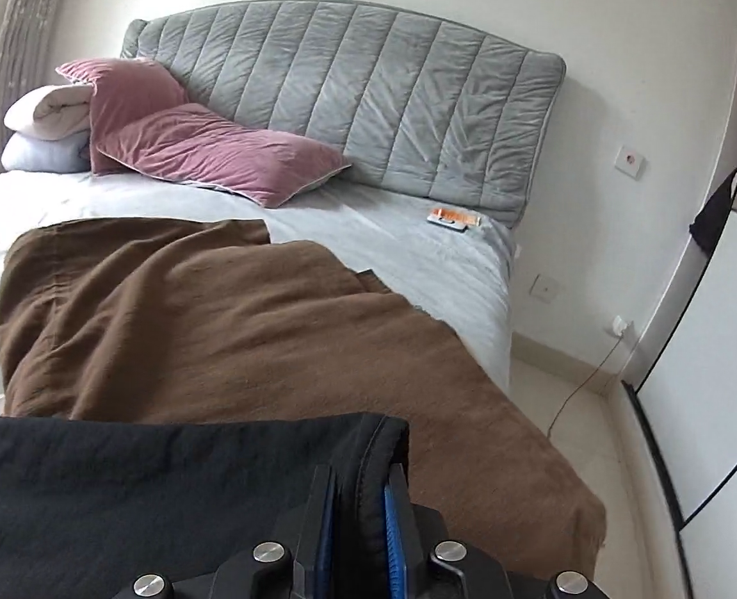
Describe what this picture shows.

A gripper holds the edge of a black cloth over a brown blanket on a bed with pink pillows and a padded grey headboard, with white walls and a pale floor around it.

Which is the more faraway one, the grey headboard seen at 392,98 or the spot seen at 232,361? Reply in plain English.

The grey headboard is farther.

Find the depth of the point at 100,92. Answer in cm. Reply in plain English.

About 87.9 cm.

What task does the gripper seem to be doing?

Folding or spreading out a black cloth

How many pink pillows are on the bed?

Two

